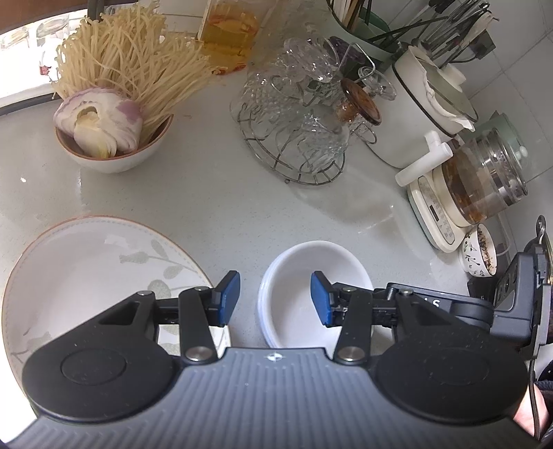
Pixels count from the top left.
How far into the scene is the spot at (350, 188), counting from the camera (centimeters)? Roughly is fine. Approximately 37 centimeters.
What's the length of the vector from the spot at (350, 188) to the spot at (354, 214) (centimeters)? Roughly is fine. Straight line: 4 centimeters.
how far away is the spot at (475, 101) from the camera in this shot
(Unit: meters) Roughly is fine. Depth: 0.73 meters.
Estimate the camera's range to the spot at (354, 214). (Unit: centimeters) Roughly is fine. It's 35 centimeters away.
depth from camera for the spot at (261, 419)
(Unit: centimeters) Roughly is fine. About 4 centimeters.
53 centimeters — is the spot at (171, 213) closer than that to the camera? Yes.
